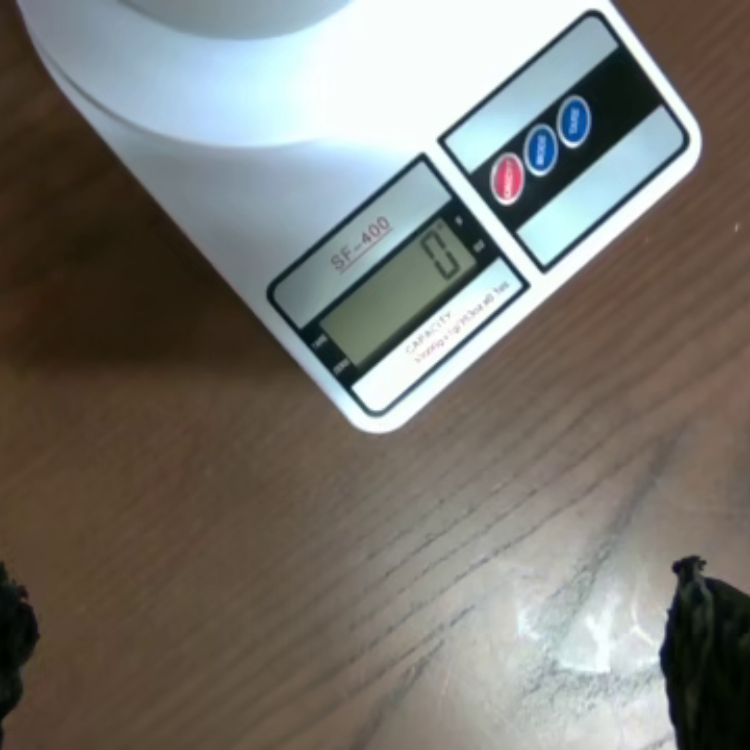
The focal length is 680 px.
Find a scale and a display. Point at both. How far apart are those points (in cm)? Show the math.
Scale: pixel (401, 153), depth: about 21.3 cm
Display: pixel (428, 267), depth: about 21.7 cm
Difference in the image plane: about 3.7 cm
Depth difference = 21.7 - 21.3 = 0.4 cm
Distance = sqrt(difference in the image plane^2 + depth difference^2) = sqrt(3.7^2 + 0.4^2) = 3.7 cm
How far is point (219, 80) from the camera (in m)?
0.193
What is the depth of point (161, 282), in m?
0.233
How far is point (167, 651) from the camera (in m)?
0.233
